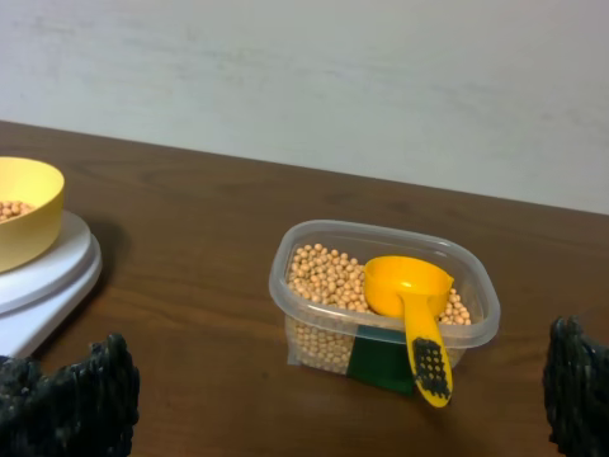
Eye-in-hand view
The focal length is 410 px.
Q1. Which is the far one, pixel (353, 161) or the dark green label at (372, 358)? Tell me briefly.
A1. Pixel (353, 161), it's more distant.

